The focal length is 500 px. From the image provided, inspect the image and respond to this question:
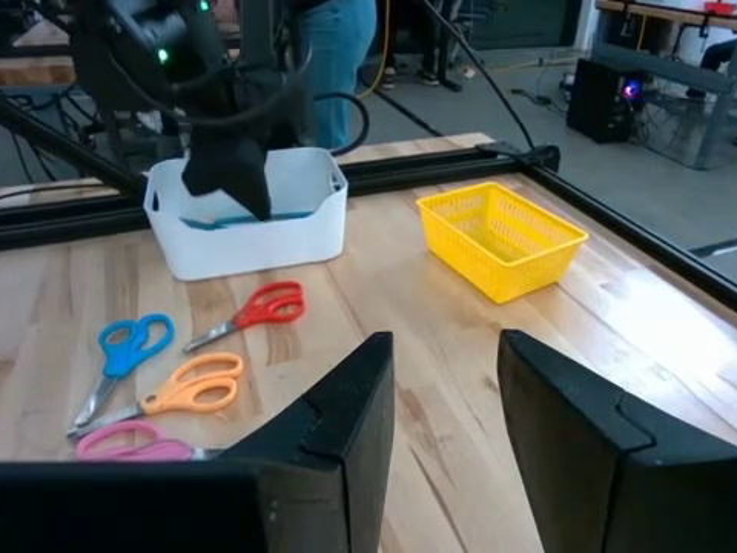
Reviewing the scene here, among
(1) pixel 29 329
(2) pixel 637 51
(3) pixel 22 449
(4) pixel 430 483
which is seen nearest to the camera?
(4) pixel 430 483

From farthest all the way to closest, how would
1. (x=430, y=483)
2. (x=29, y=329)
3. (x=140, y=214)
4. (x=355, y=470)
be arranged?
(x=140, y=214)
(x=29, y=329)
(x=430, y=483)
(x=355, y=470)

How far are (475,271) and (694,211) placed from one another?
2.53m

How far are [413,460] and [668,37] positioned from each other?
3910 millimetres

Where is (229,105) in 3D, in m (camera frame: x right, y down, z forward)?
(-0.114, -0.142, 0.422)

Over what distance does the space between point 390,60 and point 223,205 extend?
14.363ft

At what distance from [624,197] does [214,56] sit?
104.42 inches

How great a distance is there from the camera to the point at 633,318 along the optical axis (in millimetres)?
458

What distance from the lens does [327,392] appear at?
0.255 ft

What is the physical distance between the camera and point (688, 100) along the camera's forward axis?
3075 millimetres

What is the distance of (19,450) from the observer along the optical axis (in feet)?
1.17

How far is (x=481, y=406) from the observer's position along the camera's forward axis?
37.7 centimetres

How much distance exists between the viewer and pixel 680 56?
10.182 ft

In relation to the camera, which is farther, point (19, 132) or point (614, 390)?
point (19, 132)

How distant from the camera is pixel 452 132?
3.43 metres

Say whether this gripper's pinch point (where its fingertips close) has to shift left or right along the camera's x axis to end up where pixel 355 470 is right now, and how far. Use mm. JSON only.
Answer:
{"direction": "left", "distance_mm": 21}

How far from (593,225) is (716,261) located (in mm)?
1875

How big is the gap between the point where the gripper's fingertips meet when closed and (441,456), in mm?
258

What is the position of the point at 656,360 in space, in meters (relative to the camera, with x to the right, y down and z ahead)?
(0.249, 0.072, 0.412)

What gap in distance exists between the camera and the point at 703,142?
111.14 inches

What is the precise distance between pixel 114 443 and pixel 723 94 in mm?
3392

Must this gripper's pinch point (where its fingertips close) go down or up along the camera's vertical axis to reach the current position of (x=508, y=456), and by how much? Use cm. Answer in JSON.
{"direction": "down", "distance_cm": 10.7}

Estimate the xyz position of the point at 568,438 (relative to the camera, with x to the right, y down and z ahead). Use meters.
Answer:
(0.031, 0.025, 0.075)

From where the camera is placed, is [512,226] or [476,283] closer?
[476,283]

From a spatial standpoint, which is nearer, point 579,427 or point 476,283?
point 579,427

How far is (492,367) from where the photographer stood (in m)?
0.41

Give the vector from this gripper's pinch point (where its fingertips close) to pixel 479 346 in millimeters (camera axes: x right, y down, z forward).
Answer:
(79, 44, 325)
